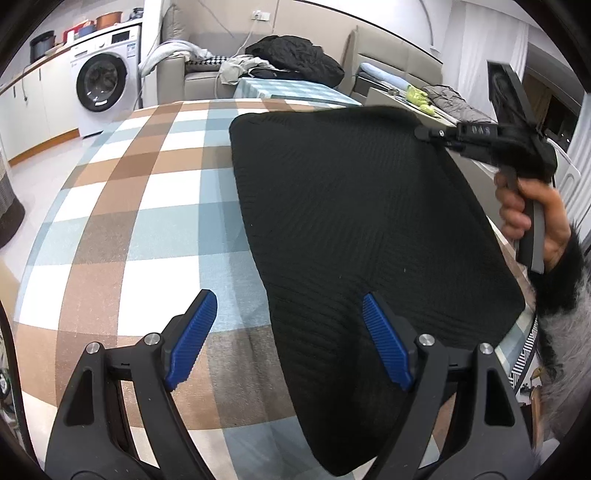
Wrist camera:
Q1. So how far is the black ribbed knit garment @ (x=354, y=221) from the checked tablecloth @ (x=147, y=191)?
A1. 22.8 centimeters

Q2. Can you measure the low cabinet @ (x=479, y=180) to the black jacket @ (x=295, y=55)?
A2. 174.5 centimeters

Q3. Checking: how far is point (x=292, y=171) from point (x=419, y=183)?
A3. 17.4 centimeters

